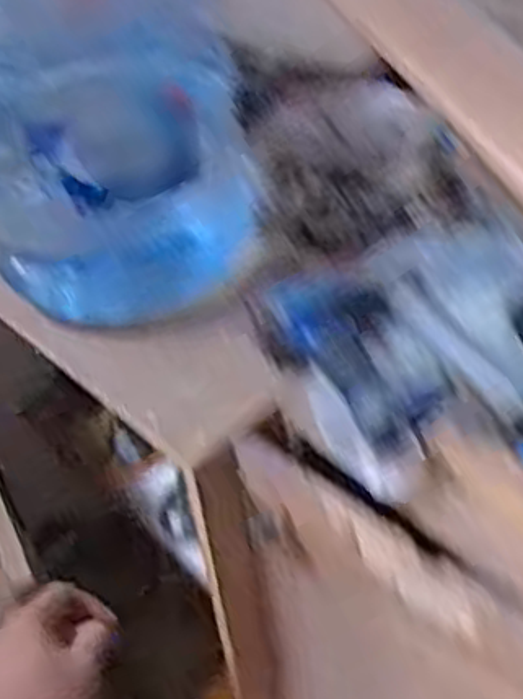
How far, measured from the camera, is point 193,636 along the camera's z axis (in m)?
1.586

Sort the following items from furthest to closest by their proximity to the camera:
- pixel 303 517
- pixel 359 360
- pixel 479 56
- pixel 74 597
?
pixel 479 56
pixel 359 360
pixel 303 517
pixel 74 597

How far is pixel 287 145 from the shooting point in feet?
3.484

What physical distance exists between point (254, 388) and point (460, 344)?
0.212m

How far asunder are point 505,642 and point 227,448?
269 millimetres

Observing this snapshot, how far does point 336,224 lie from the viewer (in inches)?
42.56

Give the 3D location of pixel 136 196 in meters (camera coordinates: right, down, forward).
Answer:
(-0.121, -0.149, 1.001)

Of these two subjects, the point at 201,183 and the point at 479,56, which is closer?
the point at 201,183

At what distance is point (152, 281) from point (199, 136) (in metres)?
0.164

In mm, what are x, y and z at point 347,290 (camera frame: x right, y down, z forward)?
(79, -54, 943)

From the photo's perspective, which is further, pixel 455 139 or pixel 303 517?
pixel 455 139

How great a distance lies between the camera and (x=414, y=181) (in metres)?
1.065

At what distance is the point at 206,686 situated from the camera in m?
1.578

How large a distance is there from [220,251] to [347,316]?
20.0 centimetres

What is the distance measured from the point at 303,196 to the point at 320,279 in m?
0.153

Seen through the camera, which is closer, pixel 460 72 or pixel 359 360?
pixel 359 360

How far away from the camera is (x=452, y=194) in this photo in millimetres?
1086

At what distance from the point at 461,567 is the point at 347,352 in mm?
244

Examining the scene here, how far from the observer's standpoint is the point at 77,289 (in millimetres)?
1091

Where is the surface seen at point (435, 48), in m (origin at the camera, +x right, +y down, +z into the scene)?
(0.215, -0.372, 1.256)

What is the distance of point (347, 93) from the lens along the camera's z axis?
3.401 feet

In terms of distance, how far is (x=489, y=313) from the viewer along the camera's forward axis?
0.935 meters

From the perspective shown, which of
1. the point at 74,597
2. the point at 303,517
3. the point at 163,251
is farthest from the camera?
the point at 163,251
